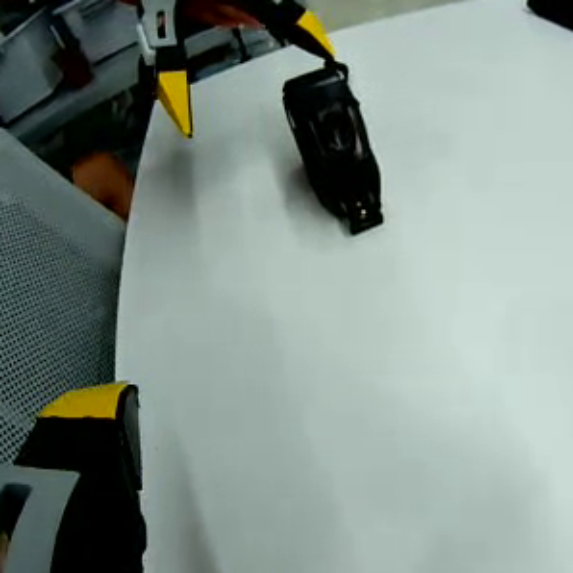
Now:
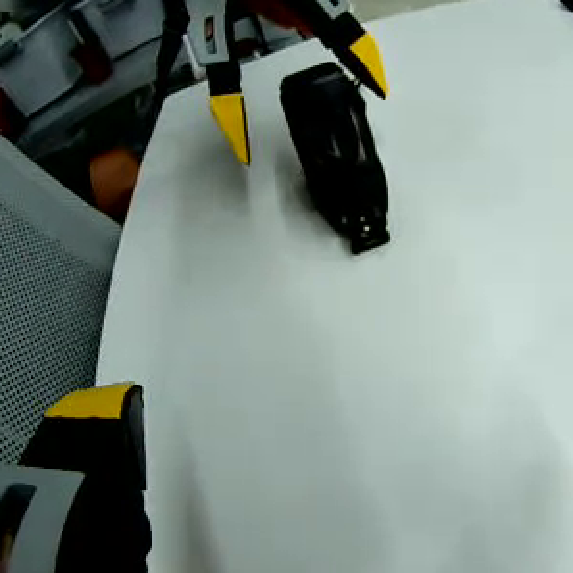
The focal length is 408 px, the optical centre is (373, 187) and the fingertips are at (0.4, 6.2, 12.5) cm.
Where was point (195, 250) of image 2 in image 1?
[201, 240]
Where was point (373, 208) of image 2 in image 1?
[368, 194]
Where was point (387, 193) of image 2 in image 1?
[380, 180]
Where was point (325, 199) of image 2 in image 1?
[325, 187]
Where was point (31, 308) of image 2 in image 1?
[43, 299]
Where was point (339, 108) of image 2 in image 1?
[338, 107]
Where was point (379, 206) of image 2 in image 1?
[373, 192]
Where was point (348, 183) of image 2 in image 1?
[346, 173]
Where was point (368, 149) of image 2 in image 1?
[363, 142]
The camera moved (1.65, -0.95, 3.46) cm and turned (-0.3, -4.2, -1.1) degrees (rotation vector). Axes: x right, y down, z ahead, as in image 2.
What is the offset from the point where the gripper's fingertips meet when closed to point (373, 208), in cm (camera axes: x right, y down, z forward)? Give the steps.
Same point in image 1: (368, 194)
Lens distortion: small
Without the rotation = (368, 194) rotated by (0.3, 4.2, 1.1) degrees = (398, 192)
Parallax in x = 398 - 373 = 25 px
Pixels from centre = 398 - 373 = 25 px
Depth = (focal length × move right - pixels from centre × move ahead) / parallax = (408 × 1.65 - 25 × 3.46) / 25 = (673.2 - 86.5) / 25 = 586.7 / 25 = 23.5 cm
Right of the camera = (x - centre x) × depth / focal length = (373 - 373) × 23.5 / 408 = 0.0 cm
Down from the camera = (y - centre y) × depth / focal length = (208 - 187) × 23.5 / 408 = 1.2 cm
From the fingertips = (right, down, depth) - fingertips = (0.0, 1.2, 23.5) - (0.4, 6.2, 12.5) = (-0.4, -5.0, 11.0) cm
Between the fingers? no
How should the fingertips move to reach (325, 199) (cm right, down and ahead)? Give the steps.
Same point in image 1: (325, 187)
Lens distortion: small
Without the rotation = (325, 187) rotated by (0.3, 4.2, 1.1) degrees = (355, 184)
Parallax in x = 355 - 325 = 30 px
Pixels from centre = 355 - 373 = -18 px
Depth = (focal length × move right - pixels from centre × move ahead) / parallax = (408 × 1.65 - (-18) × 3.46) / 30 = (673.2 - (-62.28)) / 30 = 735.48 / 30 = 24.5 cm
Right of the camera = (x - centre x) × depth / focal length = (325 - 373) × 24.5 / 408 = -2.9 cm
Down from the camera = (y - centre y) × depth / focal length = (199 - 187) × 24.5 / 408 = 0.7 cm
From the fingertips = (right, down, depth) - fingertips = (-2.9, 0.7, 24.5) - (0.4, 6.2, 12.5) = (-3.3, -5.5, 12.0) cm
Between the fingers? no
